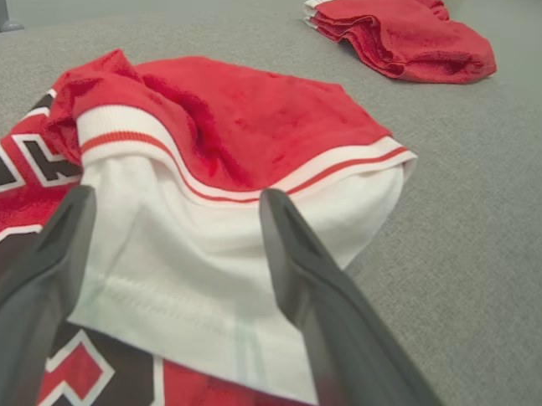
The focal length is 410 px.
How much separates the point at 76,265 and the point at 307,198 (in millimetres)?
96

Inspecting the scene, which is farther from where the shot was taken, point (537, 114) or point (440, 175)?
point (537, 114)

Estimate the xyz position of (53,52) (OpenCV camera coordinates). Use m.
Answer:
(-0.181, -0.129, 0.308)

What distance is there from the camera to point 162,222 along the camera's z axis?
0.108 metres

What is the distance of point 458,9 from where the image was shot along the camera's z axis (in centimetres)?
235.7

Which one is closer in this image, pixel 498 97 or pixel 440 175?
pixel 440 175

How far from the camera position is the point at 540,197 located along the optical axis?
35.2cm

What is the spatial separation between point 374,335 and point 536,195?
33.0 cm

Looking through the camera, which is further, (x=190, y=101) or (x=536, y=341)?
(x=536, y=341)

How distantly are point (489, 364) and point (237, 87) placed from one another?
0.617ft

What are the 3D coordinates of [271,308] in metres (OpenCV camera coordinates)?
(0.000, 0.033, 0.132)

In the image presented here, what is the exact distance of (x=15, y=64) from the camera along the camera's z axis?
280 millimetres

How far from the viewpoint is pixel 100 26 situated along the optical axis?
371mm

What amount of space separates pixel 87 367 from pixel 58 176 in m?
0.063

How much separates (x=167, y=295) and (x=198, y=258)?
0.046 feet

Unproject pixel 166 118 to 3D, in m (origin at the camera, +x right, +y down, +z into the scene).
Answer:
(-0.034, -0.028, 0.130)

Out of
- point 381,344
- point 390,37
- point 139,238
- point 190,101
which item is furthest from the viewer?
point 390,37

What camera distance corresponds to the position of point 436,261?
26.4cm

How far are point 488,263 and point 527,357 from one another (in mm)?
54

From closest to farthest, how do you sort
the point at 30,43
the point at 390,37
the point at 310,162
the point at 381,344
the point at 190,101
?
the point at 381,344
the point at 190,101
the point at 310,162
the point at 30,43
the point at 390,37

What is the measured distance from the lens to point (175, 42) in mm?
365

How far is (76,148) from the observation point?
0.123 meters

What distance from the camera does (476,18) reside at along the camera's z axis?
2.301m
